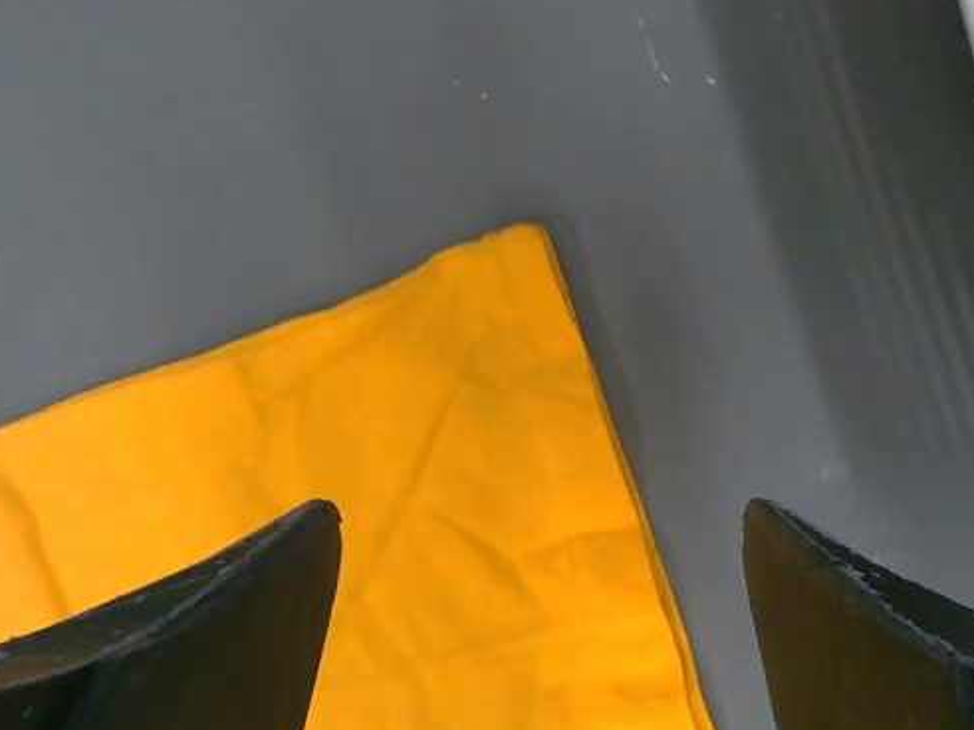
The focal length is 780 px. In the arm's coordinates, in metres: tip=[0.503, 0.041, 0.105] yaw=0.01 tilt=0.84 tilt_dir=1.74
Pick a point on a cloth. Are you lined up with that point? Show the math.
Cloth: at (508, 723)
Spot straight below the gripper: (588, 470)
Offset right in the image ≈ -0.024 m
Offset up in the image ≈ -0.079 m
Image right, in the arm's axes = (cos(yaw), sin(yaw)) = (cos(0.01), sin(0.01)) = (1.000, 0.010)
Image up, in the arm's axes = (-sin(yaw), cos(yaw)) = (-0.010, 1.000)
Move = offset right × image right + offset up × image up = -0.024 × (1.000, 0.010) + (-0.079) × (-0.010, 1.000) = (-0.023, -0.079) m
Target = tip + move = (0.503, 0.041) + (-0.023, -0.079) = (0.480, -0.038) m
Distance to move = √((-0.023)² + (-0.079)²) = 0.082 m
Lined up (within 0.02 m)? 0.082 ≥ 0.02, so no
